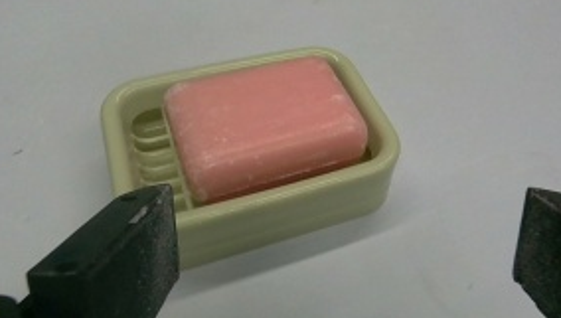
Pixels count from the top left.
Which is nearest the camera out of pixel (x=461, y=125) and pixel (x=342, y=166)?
pixel (x=342, y=166)
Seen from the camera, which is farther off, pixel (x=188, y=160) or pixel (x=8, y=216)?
pixel (x=8, y=216)
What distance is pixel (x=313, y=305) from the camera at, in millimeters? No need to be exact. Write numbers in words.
one hundred seventy-five millimetres
